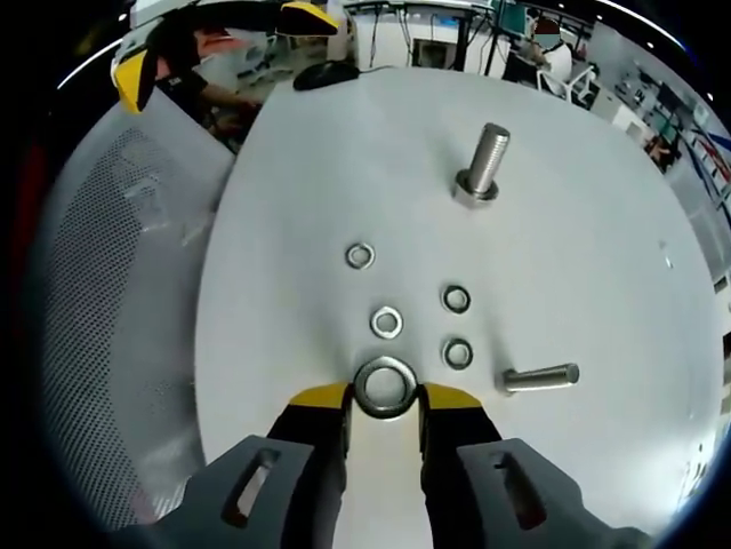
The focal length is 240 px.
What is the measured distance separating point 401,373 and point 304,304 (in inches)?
2.76

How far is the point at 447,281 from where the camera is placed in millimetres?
147

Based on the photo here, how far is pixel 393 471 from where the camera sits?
0.10m

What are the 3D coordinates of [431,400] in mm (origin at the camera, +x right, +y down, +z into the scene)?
(22, 49, 88)

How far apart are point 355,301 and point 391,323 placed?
0.081 ft

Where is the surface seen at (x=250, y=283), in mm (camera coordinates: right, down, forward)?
(-85, 3, 149)

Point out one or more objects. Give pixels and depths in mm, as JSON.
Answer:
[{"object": "large upright bolt", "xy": [484, 160], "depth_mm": 134}, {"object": "small upright bolt", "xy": [540, 375], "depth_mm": 85}]

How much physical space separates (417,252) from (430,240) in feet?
0.04

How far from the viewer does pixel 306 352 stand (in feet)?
0.43

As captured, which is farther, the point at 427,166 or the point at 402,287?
the point at 427,166

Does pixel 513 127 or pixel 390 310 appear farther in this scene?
pixel 513 127

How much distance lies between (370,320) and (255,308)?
0.247 ft

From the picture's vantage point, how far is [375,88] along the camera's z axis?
27.3 cm

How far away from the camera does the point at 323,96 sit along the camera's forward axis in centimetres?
26.6

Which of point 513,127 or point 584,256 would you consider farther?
point 513,127

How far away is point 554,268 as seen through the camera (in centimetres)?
15.0

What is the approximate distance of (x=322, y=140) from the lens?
213 millimetres

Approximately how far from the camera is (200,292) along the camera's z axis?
14.7cm
